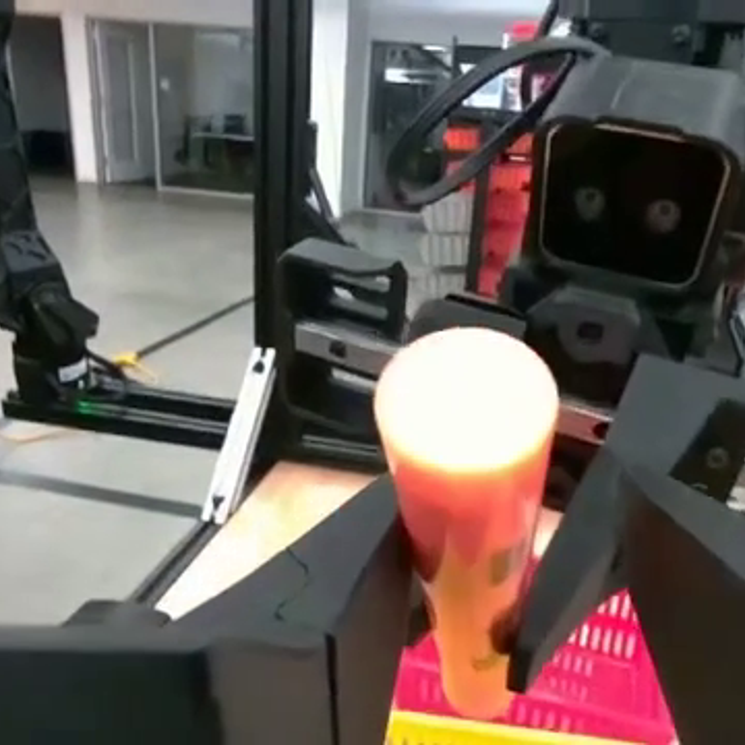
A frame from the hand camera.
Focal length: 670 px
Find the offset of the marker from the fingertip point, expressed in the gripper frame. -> left by 0.008 meters, up by 0.030 meters, back by 0.032 meters
